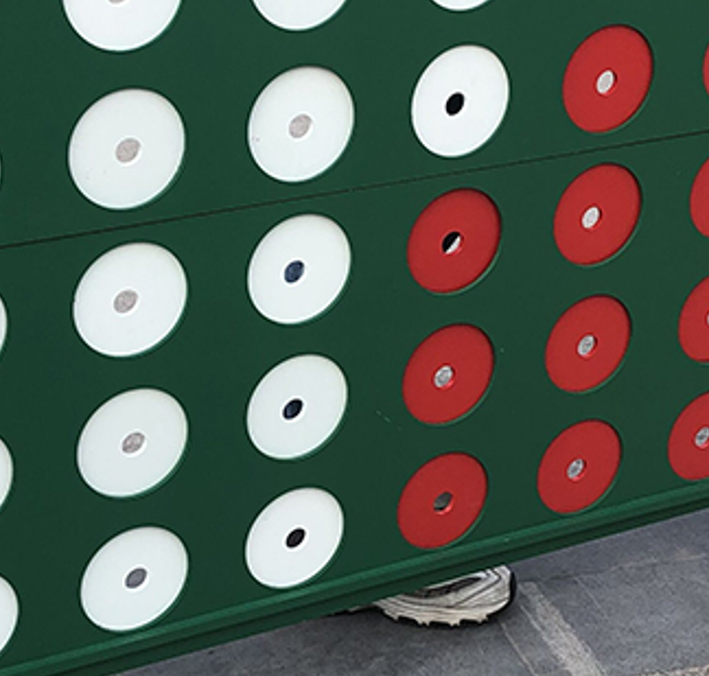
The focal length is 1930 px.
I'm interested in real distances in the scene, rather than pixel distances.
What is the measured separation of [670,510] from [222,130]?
1012 mm

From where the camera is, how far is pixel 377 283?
244cm

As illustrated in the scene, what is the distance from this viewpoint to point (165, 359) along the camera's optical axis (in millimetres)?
2311

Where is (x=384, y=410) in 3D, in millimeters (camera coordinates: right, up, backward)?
(39, -94, -2523)

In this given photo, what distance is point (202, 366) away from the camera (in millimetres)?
2349

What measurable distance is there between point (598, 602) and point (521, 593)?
4.7 inches

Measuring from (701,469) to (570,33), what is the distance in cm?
75

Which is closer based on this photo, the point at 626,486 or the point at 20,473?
the point at 20,473

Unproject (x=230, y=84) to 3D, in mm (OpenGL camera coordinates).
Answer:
(-141, 291, -2209)

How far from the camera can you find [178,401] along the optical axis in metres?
2.35

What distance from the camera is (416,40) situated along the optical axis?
7.64 ft

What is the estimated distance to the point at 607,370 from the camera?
8.86ft

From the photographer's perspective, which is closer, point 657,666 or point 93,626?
point 93,626

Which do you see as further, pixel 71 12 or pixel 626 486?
pixel 626 486

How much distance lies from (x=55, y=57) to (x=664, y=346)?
1.05m

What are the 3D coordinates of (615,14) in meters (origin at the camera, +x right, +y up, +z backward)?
(0.34, 0.42, -2.48)

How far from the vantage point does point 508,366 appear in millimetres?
2608

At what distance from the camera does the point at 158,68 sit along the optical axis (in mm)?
2148

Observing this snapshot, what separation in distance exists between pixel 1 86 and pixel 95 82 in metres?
0.11

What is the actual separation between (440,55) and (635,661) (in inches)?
39.3

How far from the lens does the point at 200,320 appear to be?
232 cm
